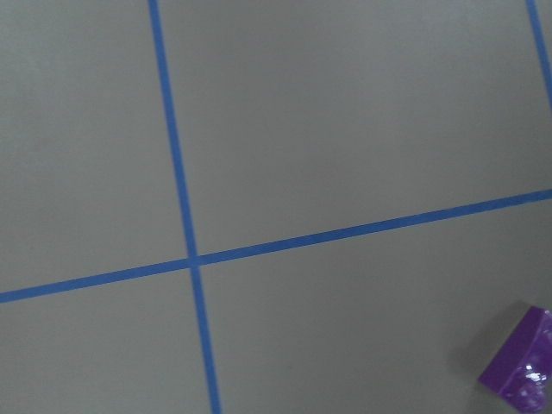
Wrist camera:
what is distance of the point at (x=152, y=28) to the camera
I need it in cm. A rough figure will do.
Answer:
Looking through the camera, the point at (x=152, y=28) is about 42 cm away.
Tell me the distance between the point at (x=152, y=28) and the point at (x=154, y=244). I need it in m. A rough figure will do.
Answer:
The 3D distance between the point at (x=152, y=28) and the point at (x=154, y=244) comes to 0.22 m.
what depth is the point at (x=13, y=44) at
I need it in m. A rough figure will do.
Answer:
In this image, the depth of the point at (x=13, y=44) is roughly 0.41 m.
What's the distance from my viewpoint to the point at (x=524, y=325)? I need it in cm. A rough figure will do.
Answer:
From the viewpoint of this photo, the point at (x=524, y=325) is 40 cm away.
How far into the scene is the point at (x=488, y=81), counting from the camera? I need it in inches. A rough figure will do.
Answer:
The point at (x=488, y=81) has a depth from the camera of 17 in.
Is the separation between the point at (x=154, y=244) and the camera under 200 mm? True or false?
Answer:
false
